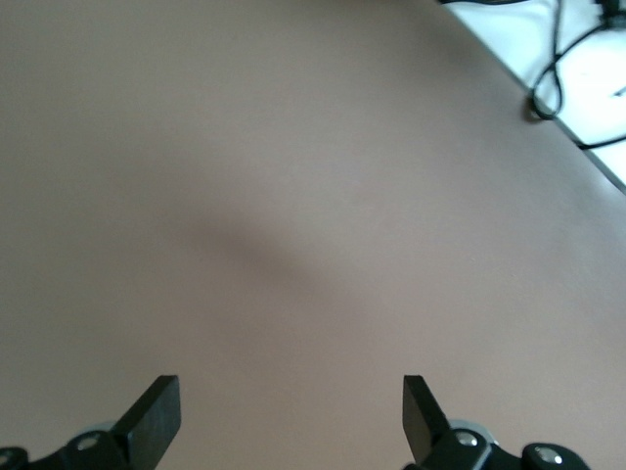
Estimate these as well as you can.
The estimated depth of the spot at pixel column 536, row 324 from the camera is 43.6 cm.
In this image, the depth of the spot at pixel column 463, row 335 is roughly 43.2 cm.
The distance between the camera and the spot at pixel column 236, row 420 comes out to 42.9 cm.
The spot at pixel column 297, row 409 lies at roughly 43.2 cm from the camera.
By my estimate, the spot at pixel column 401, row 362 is 43.2 cm from the camera.
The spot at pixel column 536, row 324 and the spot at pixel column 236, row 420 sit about 36.3 cm from each other.
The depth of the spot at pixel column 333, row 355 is 42.6 cm.
